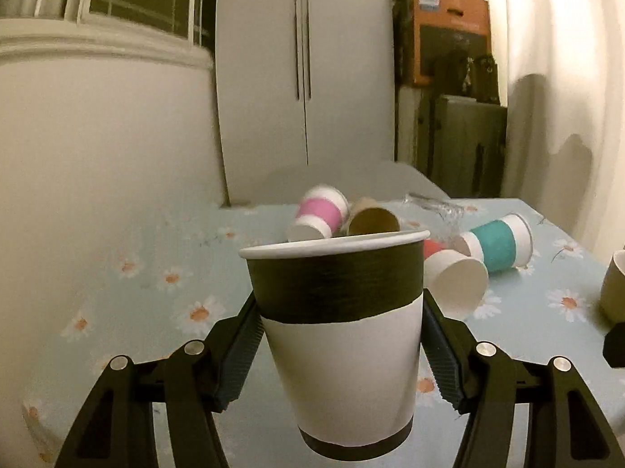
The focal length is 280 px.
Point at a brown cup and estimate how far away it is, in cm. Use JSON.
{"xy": [369, 218], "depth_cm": 35.9}
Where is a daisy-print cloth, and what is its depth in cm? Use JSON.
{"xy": [177, 275], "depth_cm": 32.8}
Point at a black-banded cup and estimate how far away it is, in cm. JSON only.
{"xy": [339, 303], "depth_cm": 7.6}
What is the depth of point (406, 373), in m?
0.089
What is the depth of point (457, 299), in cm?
24.2
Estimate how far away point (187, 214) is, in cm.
51.5
